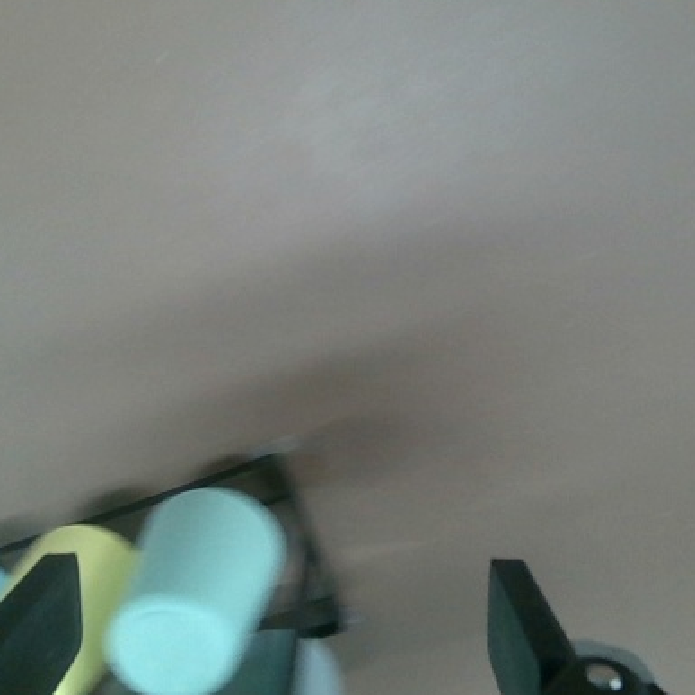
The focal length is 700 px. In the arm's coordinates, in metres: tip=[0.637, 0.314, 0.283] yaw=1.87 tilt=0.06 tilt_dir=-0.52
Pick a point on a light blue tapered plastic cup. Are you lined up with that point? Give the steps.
Light blue tapered plastic cup: pixel (191, 613)
Spot straight below the gripper: (333, 346)
Offset right in the image ≈ -0.059 m
Offset up in the image ≈ -0.091 m
Image right, in the arm's axes = (cos(yaw), sin(yaw)) = (cos(1.87), sin(1.87)) = (-0.295, 0.956)
Image up, in the arm's axes = (-sin(yaw), cos(yaw)) = (-0.956, -0.295)
Move = offset right × image right + offset up × image up = -0.059 × (-0.295, 0.956) + (-0.091) × (-0.956, -0.295) = (0.104, -0.030) m
New position = tip + move = (0.637, 0.314) + (0.104, -0.030) = (0.741, 0.284) m
Distance to move = √(0.104² + (-0.030)²) = 0.108 m
Lined up (within 0.02 m)? 0.108 ≥ 0.02, so no
